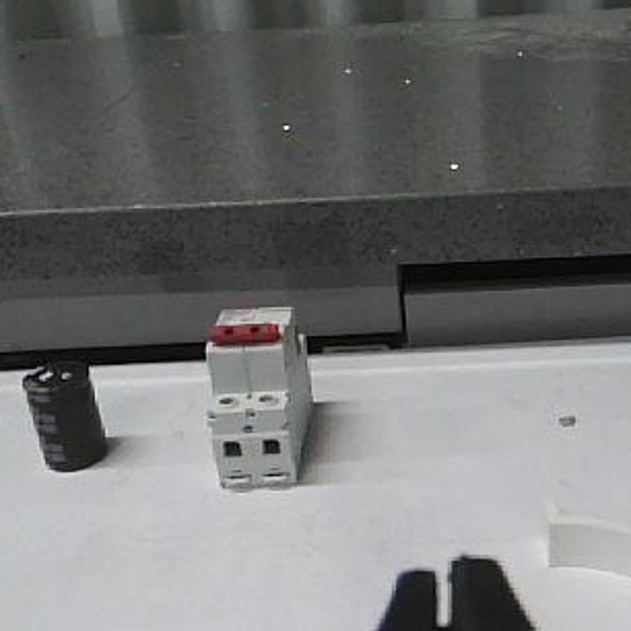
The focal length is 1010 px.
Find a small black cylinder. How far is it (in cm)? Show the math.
Location: (60, 390)
Endpoints: (52, 363), (79, 469)
Apparent span = √((79 - 52)² + (469 - 363)²) = 109 px
True span ≈ 5.3 cm
Distance from the camera = focal length · true span / apparent span = 1010 · 5.3 / 109 = 49.1 cm
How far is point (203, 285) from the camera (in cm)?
56.9
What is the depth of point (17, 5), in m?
1.052
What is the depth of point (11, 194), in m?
0.566
